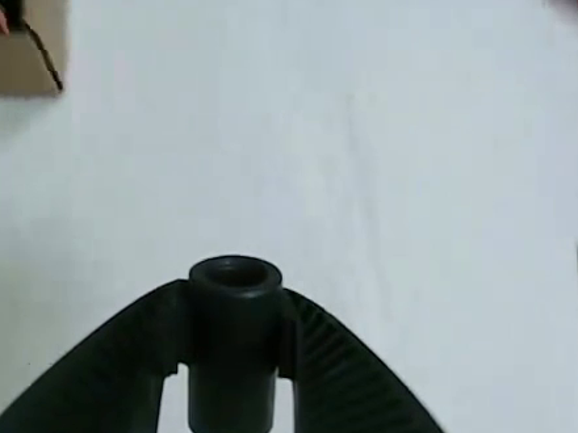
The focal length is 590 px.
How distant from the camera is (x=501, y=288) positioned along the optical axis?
28.3 cm

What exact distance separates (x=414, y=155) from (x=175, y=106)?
122 mm

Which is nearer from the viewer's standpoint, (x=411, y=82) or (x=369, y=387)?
(x=369, y=387)

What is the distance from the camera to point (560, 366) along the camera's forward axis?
27.3 centimetres

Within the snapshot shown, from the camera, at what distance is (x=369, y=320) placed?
0.885ft

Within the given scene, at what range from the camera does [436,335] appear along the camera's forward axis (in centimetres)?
27.1

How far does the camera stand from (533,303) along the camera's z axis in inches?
11.09

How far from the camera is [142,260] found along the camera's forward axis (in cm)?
26.8

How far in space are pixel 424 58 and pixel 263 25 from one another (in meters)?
0.087

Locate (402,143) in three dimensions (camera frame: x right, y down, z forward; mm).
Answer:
(57, -37, 302)

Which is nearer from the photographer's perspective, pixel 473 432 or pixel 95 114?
pixel 473 432

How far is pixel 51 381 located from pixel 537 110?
28.8cm

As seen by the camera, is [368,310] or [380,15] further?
[380,15]

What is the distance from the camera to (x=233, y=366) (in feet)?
0.416

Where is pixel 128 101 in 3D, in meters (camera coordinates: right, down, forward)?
(-0.081, -0.058, 0.294)

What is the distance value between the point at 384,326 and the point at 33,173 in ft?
0.587

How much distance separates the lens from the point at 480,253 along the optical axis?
0.287 meters
